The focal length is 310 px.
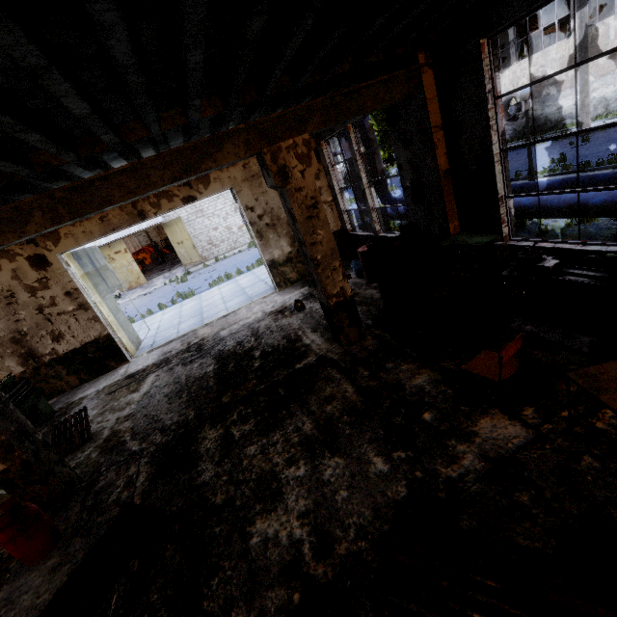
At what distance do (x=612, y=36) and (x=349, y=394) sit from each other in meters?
27.8

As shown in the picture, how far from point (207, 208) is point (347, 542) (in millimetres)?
28004

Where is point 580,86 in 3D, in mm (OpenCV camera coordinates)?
(14842, -12110, 16812)

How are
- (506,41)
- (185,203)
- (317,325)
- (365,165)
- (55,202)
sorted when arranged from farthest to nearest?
(506,41) → (185,203) → (365,165) → (317,325) → (55,202)

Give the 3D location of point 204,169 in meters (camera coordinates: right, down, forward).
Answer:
(-1.60, -2.15, 4.76)

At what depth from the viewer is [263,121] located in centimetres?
473

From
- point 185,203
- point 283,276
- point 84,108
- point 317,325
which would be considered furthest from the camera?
point 283,276

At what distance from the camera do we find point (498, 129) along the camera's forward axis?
16.3ft

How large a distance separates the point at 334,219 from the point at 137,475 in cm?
963

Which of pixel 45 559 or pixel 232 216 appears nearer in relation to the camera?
pixel 45 559

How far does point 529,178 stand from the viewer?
942cm

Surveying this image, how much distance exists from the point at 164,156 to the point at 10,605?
6.11 meters

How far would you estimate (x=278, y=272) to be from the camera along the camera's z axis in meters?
11.3

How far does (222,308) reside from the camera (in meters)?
12.5

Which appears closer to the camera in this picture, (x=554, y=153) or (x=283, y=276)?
(x=283, y=276)

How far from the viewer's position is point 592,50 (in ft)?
62.9

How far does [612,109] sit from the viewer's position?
19547 mm

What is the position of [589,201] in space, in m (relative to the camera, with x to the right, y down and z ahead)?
(5.47, -2.07, 6.01)

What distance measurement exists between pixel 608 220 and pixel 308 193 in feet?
25.0

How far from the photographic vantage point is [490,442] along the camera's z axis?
350 cm

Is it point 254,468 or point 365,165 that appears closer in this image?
point 254,468

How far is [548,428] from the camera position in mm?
3414

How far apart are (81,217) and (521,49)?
63.3 metres
